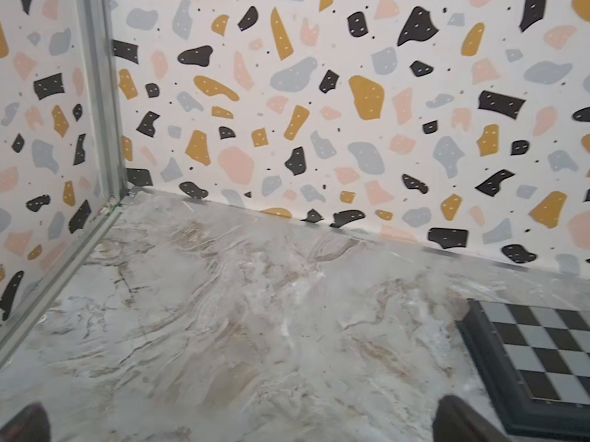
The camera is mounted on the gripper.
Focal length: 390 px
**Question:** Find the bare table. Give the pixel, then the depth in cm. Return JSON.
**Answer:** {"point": [233, 319], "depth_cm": 43.5}

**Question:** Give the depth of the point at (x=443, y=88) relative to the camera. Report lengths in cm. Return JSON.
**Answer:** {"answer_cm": 50.8}

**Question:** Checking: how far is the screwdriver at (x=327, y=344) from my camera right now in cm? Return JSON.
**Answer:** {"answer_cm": null}

